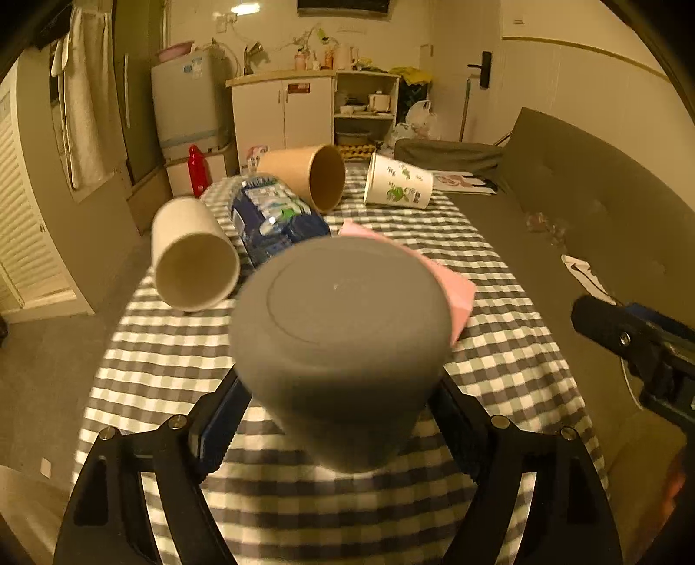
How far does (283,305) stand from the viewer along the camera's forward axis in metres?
0.075

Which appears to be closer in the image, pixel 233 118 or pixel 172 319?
pixel 172 319

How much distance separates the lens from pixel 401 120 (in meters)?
1.729

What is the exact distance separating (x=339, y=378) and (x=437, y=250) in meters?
0.235

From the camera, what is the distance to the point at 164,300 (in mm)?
178

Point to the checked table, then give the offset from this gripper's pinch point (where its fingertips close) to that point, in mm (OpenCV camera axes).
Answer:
(499,348), offset (126, 4, 45)

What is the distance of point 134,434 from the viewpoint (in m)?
0.063

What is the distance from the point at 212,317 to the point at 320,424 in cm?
16.1

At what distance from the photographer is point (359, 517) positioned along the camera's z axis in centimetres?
10.2

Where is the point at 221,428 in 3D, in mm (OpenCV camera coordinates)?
(-39, 44, 76)

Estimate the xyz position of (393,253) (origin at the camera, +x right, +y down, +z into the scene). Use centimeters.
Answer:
(1.9, -1.5, 8.9)

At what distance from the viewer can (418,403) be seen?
0.245ft

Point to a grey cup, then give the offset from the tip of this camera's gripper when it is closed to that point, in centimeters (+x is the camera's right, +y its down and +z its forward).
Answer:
(338, 343), offset (0.1, -2.3, -6.3)

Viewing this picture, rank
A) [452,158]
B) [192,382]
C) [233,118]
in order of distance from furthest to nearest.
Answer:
[233,118] → [452,158] → [192,382]

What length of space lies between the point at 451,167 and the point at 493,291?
1075 millimetres

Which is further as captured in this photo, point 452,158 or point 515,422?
point 452,158

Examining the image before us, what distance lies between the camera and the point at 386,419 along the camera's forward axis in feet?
0.232

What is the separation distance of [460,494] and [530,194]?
1132mm

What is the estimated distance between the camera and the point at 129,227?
3.709ft
